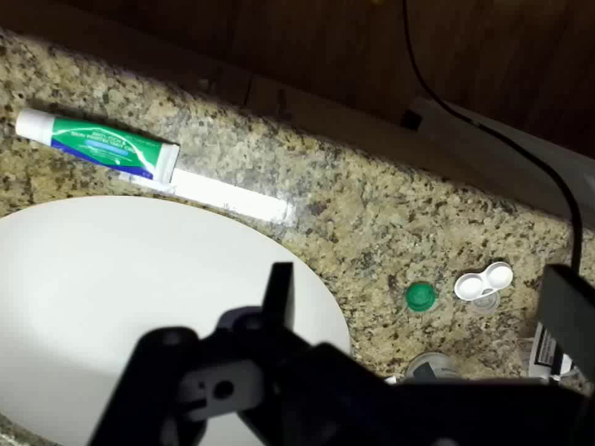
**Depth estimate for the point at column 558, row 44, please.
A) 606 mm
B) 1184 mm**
B

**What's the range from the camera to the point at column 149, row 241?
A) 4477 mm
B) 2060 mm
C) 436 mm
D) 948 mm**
C

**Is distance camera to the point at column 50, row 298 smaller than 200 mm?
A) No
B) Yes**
A

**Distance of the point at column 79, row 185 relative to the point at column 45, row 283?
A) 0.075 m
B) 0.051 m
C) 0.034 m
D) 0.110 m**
D

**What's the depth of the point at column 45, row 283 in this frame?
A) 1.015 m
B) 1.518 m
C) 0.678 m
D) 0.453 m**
D

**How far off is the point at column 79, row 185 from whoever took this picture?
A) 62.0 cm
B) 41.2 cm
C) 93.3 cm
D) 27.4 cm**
B

